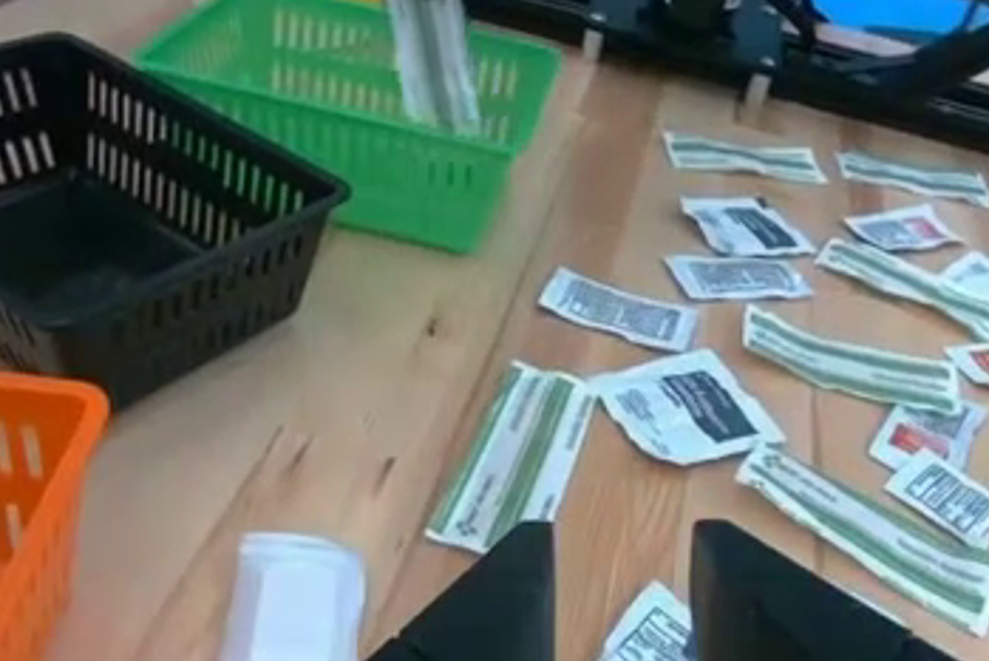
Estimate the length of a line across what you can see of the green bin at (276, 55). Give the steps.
Actual size ~ 15.0 cm
Opposite edges: (136, 61), (519, 153)
Size in the image = sqrt((519 - 136)**2 + (153 - 61)**2) = 394 px
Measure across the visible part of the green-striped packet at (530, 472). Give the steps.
Actual size ~ 3.5 cm
Opposite edges: (472, 443), (566, 490)
Size in the image = sqrt((566 - 472)**2 + (490 - 443)**2) = 105 px
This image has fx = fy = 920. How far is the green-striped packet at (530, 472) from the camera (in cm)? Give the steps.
Distance = focal length * actual size / size in the image = 920 * 3.5 / 105 = 30.7 cm
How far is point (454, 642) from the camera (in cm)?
7.4
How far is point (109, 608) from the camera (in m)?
0.24
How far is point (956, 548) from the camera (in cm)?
30.9
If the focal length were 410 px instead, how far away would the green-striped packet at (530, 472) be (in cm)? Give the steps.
Distance = focal length * actual size / size in the image = 410 * 3.5 / 105 = 13.7 cm
